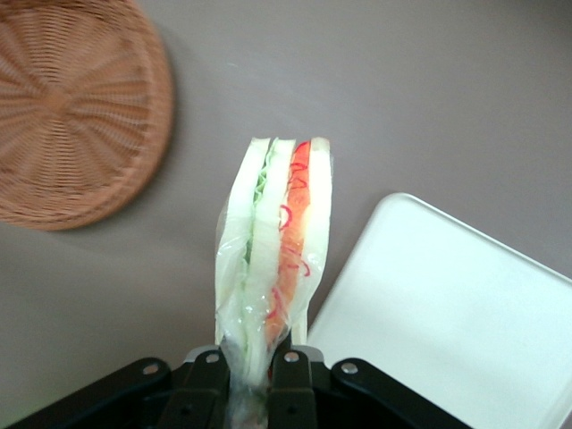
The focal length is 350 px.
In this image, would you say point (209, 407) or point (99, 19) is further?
point (99, 19)

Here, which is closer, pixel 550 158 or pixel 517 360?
pixel 550 158

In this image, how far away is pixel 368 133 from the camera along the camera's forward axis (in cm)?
43.9

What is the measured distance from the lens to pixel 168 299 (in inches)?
18.28

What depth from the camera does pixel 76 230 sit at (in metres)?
0.45

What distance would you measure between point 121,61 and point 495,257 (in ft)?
1.75

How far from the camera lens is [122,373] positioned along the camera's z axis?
108 mm

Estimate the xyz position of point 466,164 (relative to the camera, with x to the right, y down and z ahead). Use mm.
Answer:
(230, -70, 445)

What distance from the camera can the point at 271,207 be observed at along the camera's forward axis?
163 millimetres

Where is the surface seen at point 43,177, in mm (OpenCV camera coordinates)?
(-304, -52, 428)

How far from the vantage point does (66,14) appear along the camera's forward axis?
40.2 centimetres

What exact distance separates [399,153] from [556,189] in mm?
214

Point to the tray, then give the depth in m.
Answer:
[465,322], 0.469 m

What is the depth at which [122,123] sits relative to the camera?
41.7 cm

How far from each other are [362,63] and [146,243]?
1.175ft

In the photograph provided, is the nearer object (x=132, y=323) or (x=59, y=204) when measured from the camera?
(x=59, y=204)

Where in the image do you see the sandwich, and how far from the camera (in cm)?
(275,241), 15.2 cm

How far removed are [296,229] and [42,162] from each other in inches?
16.30

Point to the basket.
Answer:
(77, 107)

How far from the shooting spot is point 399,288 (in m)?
0.46
